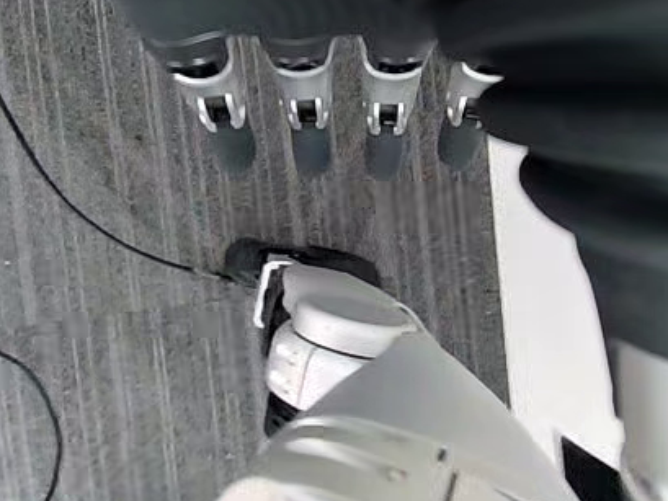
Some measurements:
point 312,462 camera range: 146 mm.
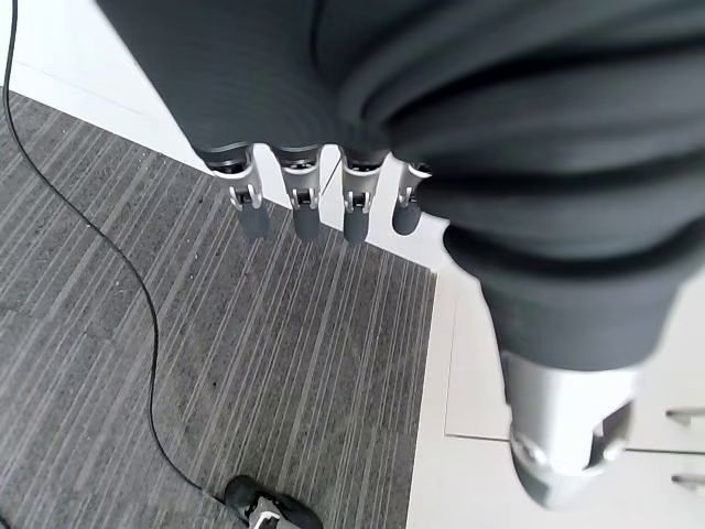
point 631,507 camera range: 381 mm.
